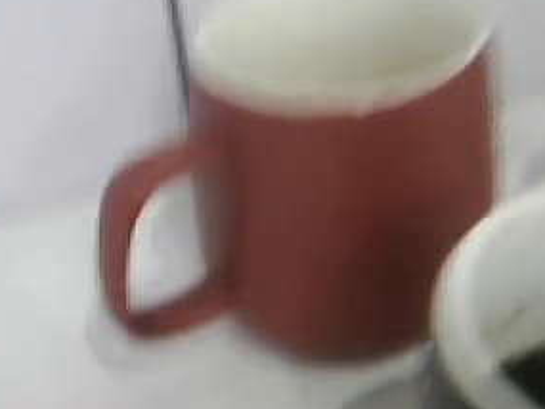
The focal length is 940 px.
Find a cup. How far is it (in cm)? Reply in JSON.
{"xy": [337, 150], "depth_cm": 22.8}
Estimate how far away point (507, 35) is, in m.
0.360
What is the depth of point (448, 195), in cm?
24.9
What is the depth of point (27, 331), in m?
0.305
